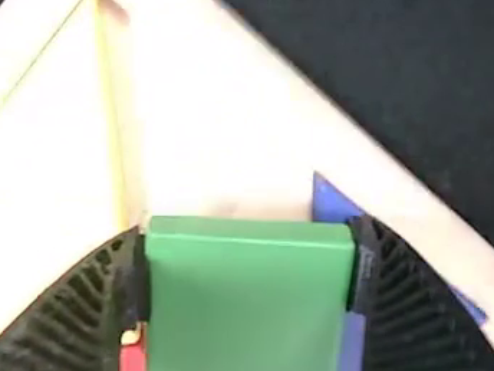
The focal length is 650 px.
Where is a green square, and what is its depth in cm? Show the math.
Pixel: (244, 321)
Edges: (149, 306), (344, 316)
Size in pixels = √((344 − 149)² + (316 − 306)²) = 195 px
Real size ≈ 3.7 cm
Distance from the camera = focal length × real size ÷ size in pixels = 650 × 3.7 ÷ 195 = 12.3 cm
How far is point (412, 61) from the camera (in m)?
0.13
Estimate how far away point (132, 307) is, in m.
0.12
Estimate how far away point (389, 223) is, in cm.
13.5
